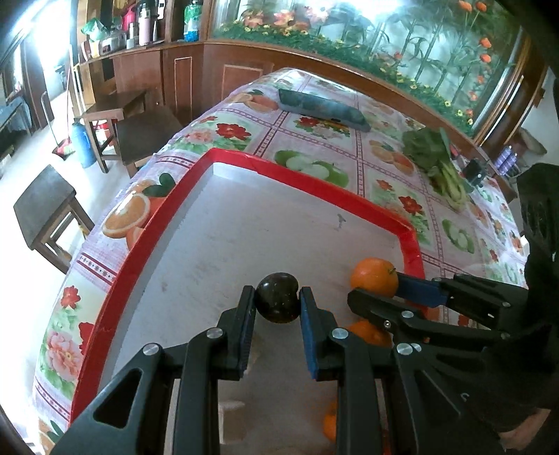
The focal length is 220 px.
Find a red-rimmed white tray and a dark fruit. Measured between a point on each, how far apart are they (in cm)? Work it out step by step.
Red-rimmed white tray: at (241, 218), depth ≈ 16.4 cm
Dark fruit: at (276, 300), depth ≈ 11.0 cm
Offset in the image plane ≈ 5.5 cm
Depth offset = 16.4 − 11.0 = 5.4 cm
Straight-line distance = √(offset in the image plane² + depth offset²) = √(5.5² + 5.4²) = 7.7 cm
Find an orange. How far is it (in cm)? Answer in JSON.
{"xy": [375, 275], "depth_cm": 12.9}
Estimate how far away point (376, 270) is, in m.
0.13
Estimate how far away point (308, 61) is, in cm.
79.5
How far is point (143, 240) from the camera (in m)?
0.11
